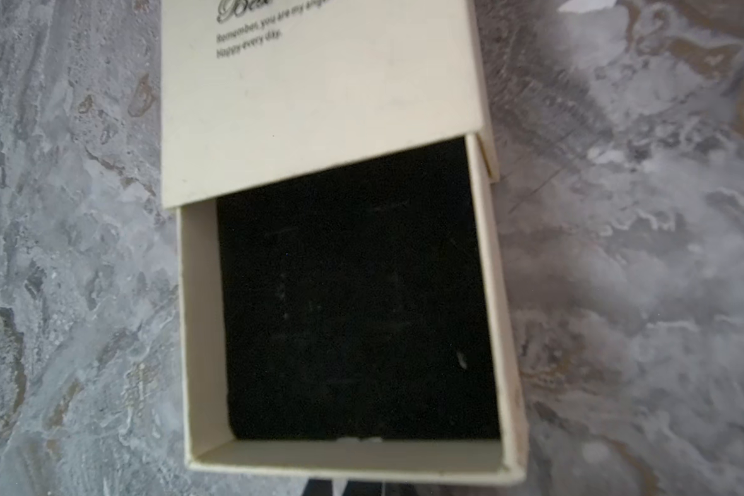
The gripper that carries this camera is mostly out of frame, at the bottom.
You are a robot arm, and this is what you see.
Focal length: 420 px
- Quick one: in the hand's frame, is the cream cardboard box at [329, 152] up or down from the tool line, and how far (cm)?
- Up by 6.4 centimetres
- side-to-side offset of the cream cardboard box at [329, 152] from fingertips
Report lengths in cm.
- Left by 0.8 centimetres
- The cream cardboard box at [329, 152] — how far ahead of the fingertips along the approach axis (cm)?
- 3.1 centimetres
